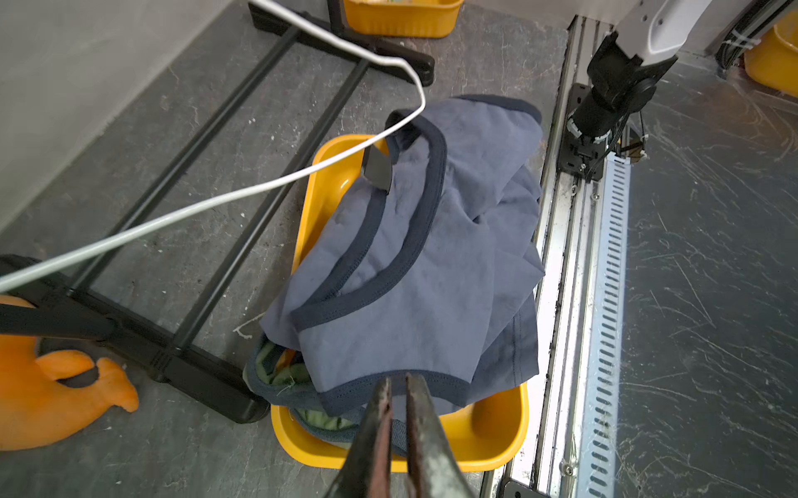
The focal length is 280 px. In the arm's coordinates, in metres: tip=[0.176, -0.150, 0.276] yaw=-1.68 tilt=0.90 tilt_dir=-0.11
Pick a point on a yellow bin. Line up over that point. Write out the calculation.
Yellow bin: pixel (497, 435)
Going straight down, the gripper lands at: (398, 385)
Error right in the picture ≈ 0.097 m
Error up in the picture ≈ -0.045 m
Picture right, in the arm's axes = (cos(yaw), sin(yaw)) = (cos(-1.68), sin(-1.68)) = (-0.109, -0.994)
Picture up, in the arm's axes = (-sin(yaw), cos(yaw)) = (0.994, -0.109)
Move = error right · picture right + error up · picture up = 0.097 · (-0.109, -0.994) + (-0.045) · (0.994, -0.109) = (-0.055, -0.092) m
Target = tip + move = (0.176, -0.150) + (-0.055, -0.092) = (0.121, -0.242) m
Length of the move = √((-0.055)² + (-0.092)²) = 0.107 m
Already lined up (within 0.02 m)? 0.107 ≥ 0.02, so no
